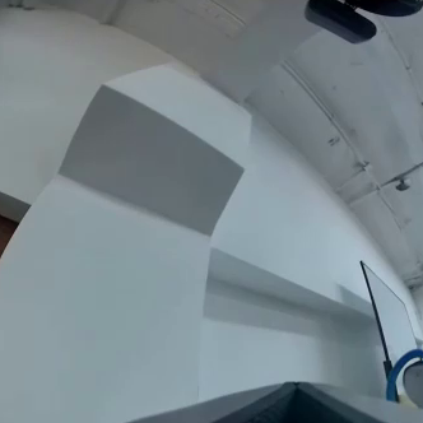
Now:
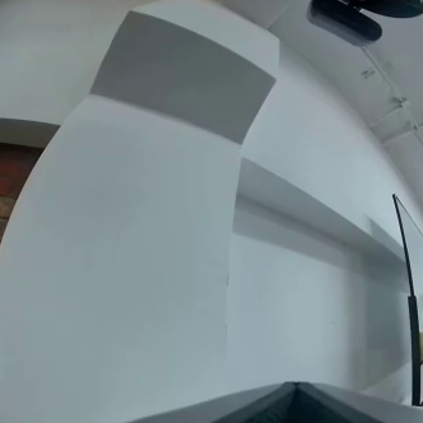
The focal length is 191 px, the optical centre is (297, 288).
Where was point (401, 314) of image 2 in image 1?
[376, 366]
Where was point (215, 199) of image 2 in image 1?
[183, 301]
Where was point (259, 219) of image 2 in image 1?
[230, 300]
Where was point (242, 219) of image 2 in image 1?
[213, 303]
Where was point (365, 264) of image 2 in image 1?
[337, 327]
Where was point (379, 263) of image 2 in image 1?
[349, 323]
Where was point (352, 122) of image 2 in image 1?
[320, 189]
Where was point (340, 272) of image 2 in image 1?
[313, 341]
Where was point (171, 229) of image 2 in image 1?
[139, 340]
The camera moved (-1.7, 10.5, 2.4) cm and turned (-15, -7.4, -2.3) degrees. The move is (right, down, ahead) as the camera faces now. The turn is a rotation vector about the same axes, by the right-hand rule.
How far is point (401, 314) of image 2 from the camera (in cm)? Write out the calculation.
Match in image 1: (376, 366)
Lens distortion: too large to triangulate
Depth ≈ 155.5 cm
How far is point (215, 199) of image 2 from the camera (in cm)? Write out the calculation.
Match in image 1: (183, 301)
Lens distortion: too large to triangulate
Depth ≈ 36.0 cm
